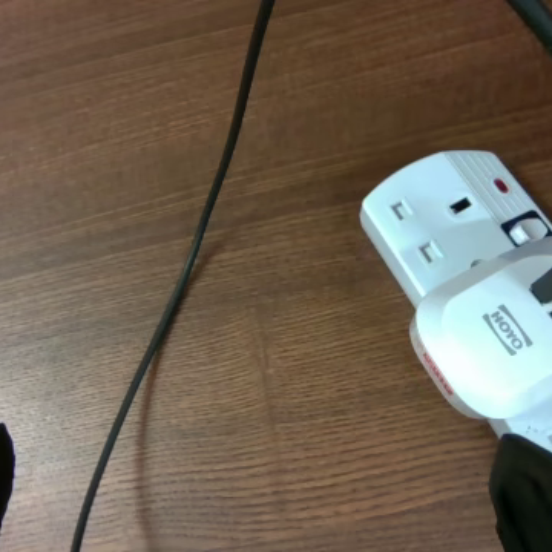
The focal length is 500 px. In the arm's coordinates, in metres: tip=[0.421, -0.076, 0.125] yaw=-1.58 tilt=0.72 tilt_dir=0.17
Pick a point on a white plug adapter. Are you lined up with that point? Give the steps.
White plug adapter: at (508, 347)
Where the gripper would land if lowered vertically: (300, 436)
Offset right in the picture ≈ 0.074 m
Offset up in the picture ≈ 0.030 m
Picture right, in the arm's axes = (cos(yaw), sin(yaw)) = (cos(-1.58), sin(-1.58)) = (-0.009, -1.000)
Picture up, in the arm's axes = (-sin(yaw), cos(yaw)) = (1.000, -0.009)
Move = offset right × picture right + offset up × picture up = 0.074 × (-0.009, -1.000) + 0.030 × (1.000, -0.009) = (0.029, -0.074) m
New position = tip + move = (0.421, -0.076) + (0.029, -0.074) = (0.450, -0.150) m
Length of the move = √(0.029² + (-0.074)²) = 0.079 m
Lined up (within 0.02 m)? 0.079 ≥ 0.02, so no
